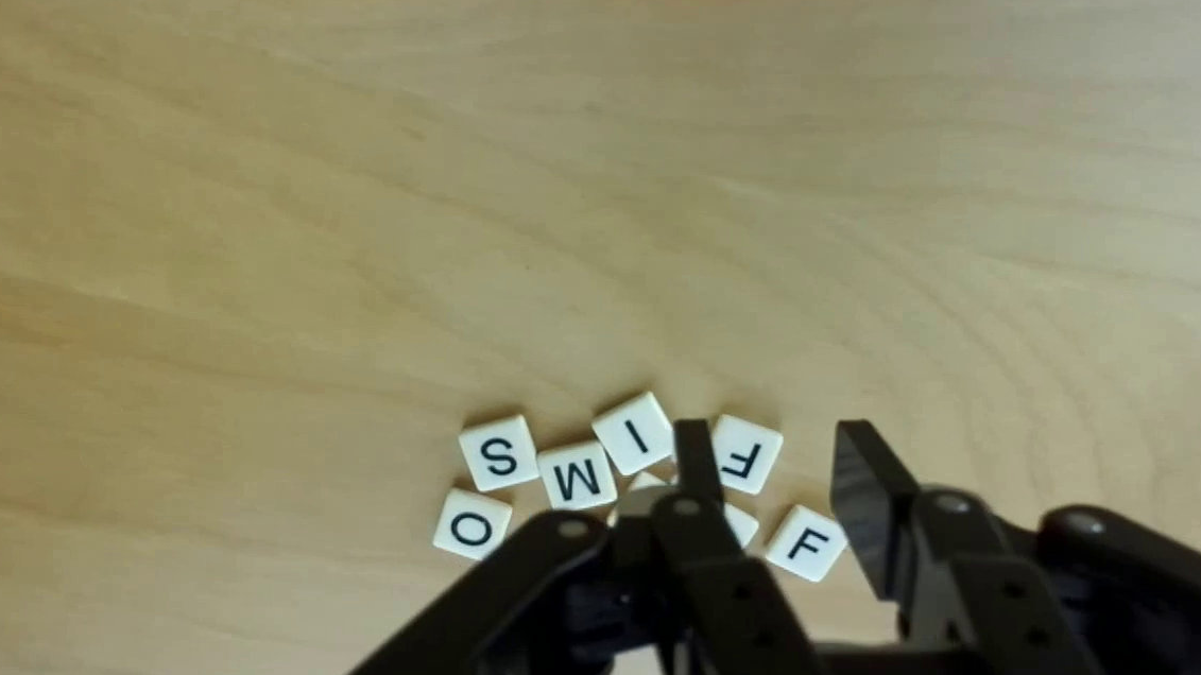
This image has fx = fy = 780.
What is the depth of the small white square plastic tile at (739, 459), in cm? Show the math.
True size ≈ 1.9 cm
Endpoints: (730, 487), (752, 424)
Size in pixels = √((752 − 730)² + (487 − 424)²) = 67 px
Distance = focal length × true size ÷ size in pixels = 780 × 1.9 ÷ 67 = 22.1 cm
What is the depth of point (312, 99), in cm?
18.6
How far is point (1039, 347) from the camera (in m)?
0.208
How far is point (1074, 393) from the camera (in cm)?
21.2
